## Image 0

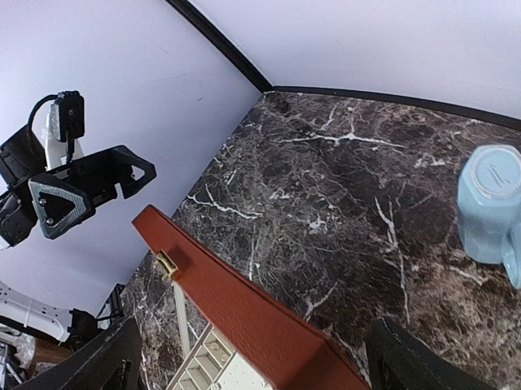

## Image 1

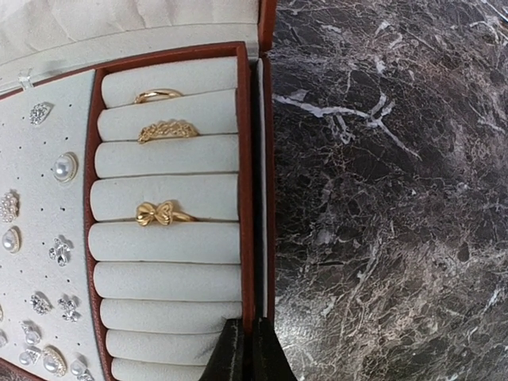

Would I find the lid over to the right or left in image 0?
Right
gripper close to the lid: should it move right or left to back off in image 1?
Right
